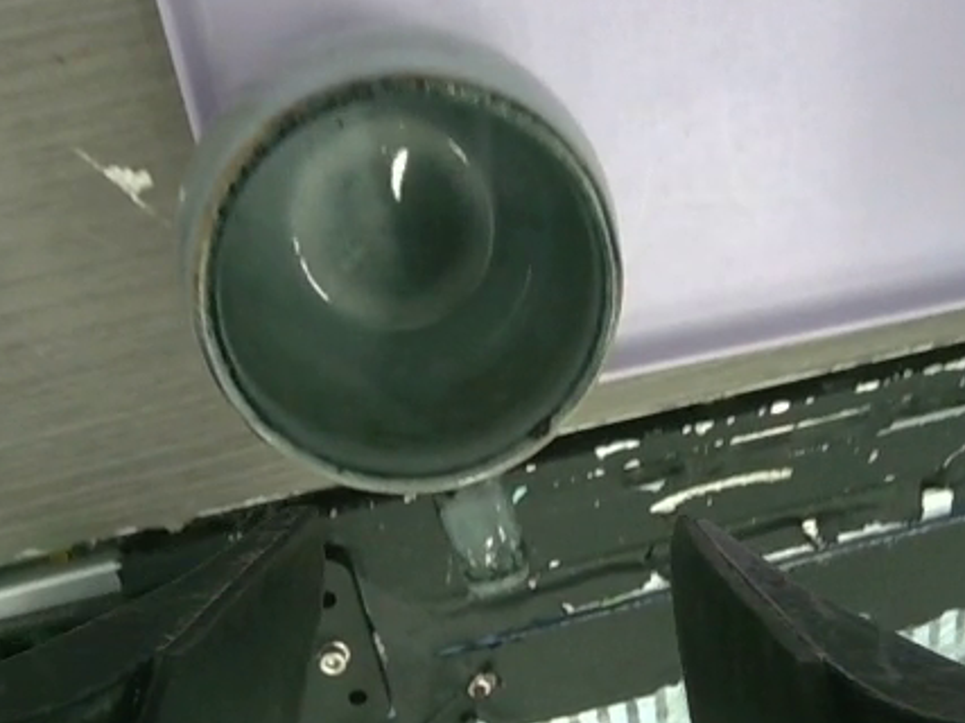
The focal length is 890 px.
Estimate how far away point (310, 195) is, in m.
0.23
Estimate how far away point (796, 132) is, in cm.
25.3
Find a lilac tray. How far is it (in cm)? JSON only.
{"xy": [891, 100], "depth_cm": 25.4}
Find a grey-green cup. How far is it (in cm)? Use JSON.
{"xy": [398, 233], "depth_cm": 24.0}
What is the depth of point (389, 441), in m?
0.20
